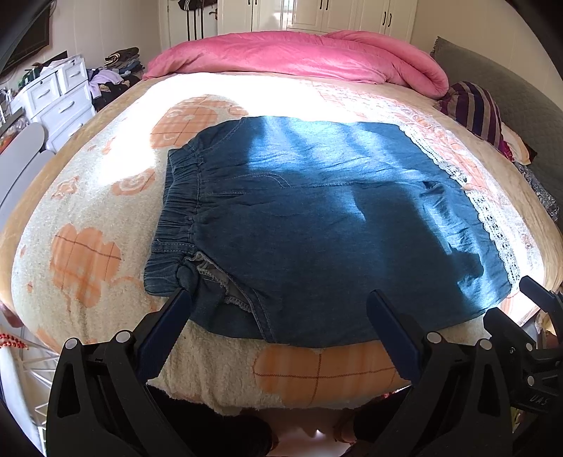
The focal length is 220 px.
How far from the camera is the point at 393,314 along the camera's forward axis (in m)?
0.082

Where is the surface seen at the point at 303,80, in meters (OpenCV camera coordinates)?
(0.077, -0.501, 0.584)

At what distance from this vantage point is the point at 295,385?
14.1 centimetres

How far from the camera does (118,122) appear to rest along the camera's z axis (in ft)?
1.201

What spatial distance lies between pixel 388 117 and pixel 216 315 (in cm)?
57.8

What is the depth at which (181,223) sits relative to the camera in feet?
0.581

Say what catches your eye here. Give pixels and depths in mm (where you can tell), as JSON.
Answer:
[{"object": "striped pillow", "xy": [475, 109]}, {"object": "pink quilt", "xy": [299, 53], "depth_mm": 612}]

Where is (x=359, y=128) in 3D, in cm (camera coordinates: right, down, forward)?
(15.0, -19.6, 35.7)

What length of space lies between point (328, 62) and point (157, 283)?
2.967 feet

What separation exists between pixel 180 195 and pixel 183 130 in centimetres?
20.2

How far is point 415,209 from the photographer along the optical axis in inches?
9.29

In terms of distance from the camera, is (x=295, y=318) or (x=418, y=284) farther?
(x=418, y=284)

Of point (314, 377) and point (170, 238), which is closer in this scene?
point (314, 377)

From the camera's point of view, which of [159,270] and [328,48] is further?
[328,48]

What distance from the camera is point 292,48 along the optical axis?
1.988ft

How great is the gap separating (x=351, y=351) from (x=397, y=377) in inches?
2.33

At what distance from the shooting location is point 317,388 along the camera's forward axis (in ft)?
0.457

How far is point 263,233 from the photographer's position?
0.186 meters
